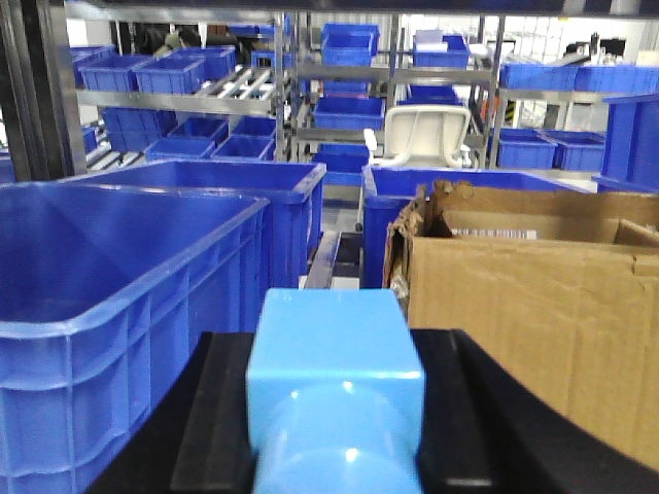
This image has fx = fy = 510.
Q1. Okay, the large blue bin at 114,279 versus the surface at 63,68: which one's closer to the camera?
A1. That would be the large blue bin at 114,279.

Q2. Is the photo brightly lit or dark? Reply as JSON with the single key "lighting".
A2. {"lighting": "bright"}

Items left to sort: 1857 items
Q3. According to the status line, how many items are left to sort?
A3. 1857 items

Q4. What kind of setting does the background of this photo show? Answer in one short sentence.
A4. It shows a storage or warehouse-like area with metal shelving.

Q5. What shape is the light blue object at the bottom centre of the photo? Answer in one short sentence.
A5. It is roughly a rectangular block with rounded corners.

